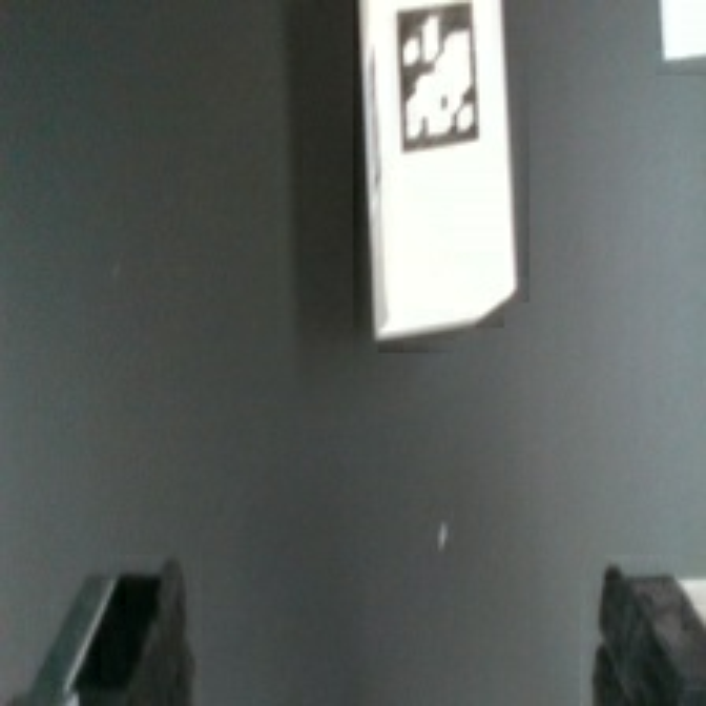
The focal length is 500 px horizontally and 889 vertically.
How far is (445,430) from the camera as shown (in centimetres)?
14.5

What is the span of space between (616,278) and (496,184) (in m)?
0.06

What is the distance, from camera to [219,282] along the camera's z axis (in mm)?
145

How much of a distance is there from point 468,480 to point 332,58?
0.08 metres

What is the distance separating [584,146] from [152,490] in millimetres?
140

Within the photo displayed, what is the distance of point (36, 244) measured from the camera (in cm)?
14.2

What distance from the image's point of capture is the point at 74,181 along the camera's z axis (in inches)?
5.66

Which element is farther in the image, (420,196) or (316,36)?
(316,36)

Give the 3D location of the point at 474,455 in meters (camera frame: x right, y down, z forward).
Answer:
(0.034, 0.018, 0.145)

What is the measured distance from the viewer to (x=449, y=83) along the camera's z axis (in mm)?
121

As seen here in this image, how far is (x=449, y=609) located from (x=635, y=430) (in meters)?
0.06

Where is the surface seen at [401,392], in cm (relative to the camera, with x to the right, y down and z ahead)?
(1.3, 0.7, 14.6)

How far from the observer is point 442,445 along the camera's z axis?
14.5 centimetres

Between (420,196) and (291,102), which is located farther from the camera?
(291,102)

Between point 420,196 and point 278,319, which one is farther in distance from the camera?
point 278,319

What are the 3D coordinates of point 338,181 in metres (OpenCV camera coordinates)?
(-0.006, -0.028, 0.149)

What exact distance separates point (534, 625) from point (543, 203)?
70 millimetres

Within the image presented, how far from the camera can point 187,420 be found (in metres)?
0.14

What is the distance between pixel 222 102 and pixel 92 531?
0.254 feet

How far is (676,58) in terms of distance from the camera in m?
0.16

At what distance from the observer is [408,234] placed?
0.386 ft
